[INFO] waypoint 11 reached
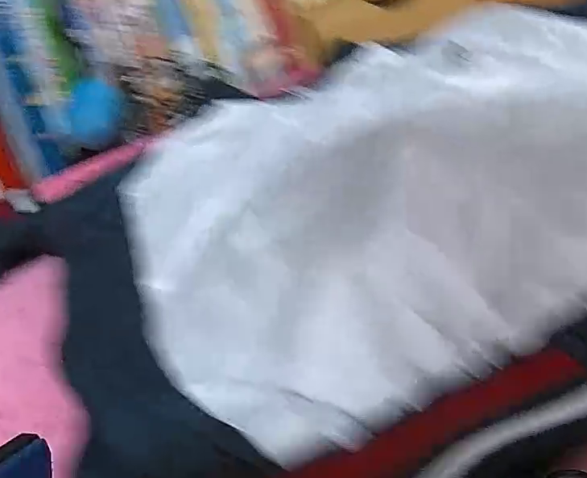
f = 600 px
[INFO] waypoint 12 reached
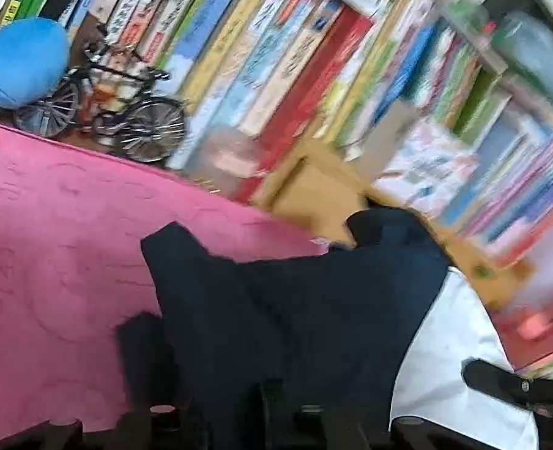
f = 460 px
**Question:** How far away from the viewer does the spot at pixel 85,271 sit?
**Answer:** 25.1 centimetres.

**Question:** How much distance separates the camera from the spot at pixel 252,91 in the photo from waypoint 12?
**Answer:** 42.0 centimetres.

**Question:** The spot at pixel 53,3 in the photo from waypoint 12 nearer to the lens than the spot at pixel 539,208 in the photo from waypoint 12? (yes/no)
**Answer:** Yes.

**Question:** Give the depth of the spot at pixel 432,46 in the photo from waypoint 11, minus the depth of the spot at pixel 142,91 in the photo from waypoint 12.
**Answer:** 15.4 centimetres.

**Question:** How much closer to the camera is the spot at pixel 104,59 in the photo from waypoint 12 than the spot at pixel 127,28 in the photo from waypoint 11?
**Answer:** 31.9 centimetres.

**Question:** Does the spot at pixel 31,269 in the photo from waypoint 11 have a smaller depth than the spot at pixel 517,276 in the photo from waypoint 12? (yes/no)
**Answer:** Yes.

